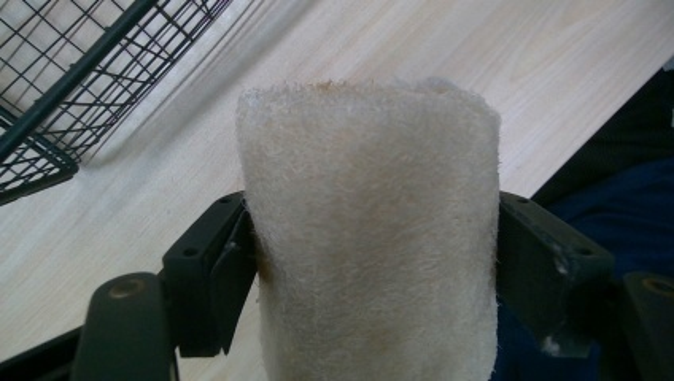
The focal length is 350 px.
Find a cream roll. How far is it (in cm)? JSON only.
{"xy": [369, 230], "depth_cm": 7.1}
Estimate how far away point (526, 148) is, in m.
0.219
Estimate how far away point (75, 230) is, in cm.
17.8
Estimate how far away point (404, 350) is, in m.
0.076
